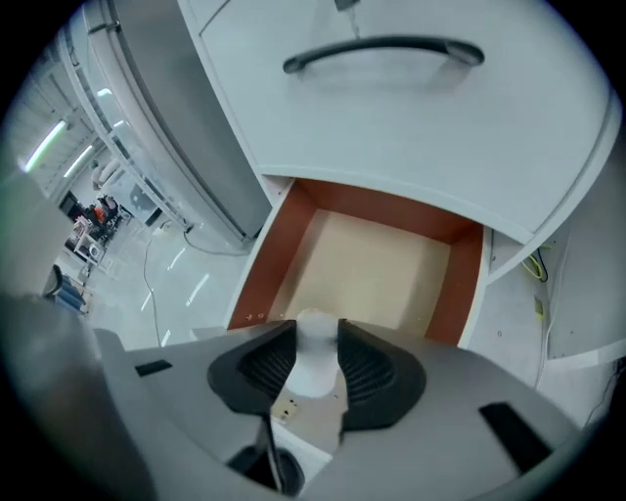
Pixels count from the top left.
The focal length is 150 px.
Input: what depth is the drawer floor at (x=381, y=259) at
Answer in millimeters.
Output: Looks like 248 millimeters.
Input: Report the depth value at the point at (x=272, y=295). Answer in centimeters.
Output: That's 28.1 centimeters.
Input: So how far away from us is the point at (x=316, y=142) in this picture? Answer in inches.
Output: Roughly 4.2 inches from the viewpoint.
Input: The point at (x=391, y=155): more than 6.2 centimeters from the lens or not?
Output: Yes
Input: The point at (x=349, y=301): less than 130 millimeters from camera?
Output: No
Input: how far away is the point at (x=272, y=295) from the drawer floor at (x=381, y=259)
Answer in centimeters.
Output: Estimated: 21.8 centimeters.
